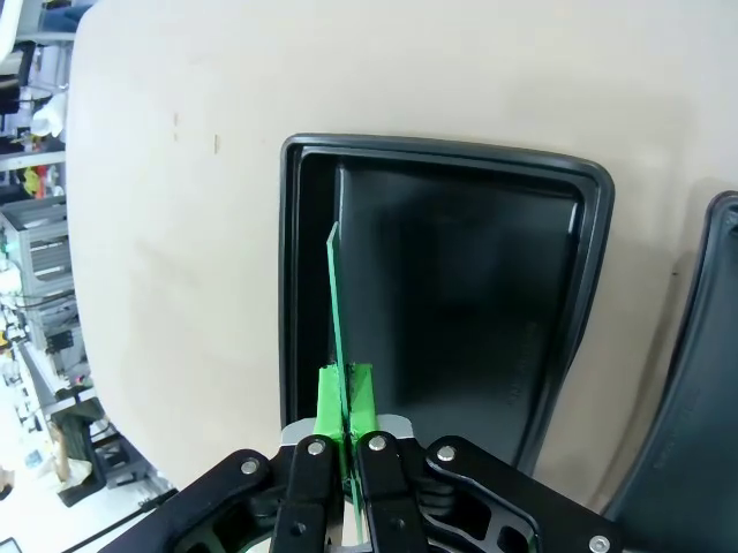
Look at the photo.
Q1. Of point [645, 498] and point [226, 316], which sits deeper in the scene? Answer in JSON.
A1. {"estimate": "point [226, 316]"}

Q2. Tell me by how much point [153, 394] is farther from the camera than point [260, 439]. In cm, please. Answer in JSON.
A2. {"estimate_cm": 10.2}

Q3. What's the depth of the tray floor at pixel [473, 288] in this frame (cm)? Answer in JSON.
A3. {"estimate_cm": 18.0}

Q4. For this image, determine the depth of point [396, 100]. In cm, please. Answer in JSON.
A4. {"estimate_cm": 18.3}

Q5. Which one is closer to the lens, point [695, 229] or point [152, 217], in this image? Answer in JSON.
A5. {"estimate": "point [695, 229]"}

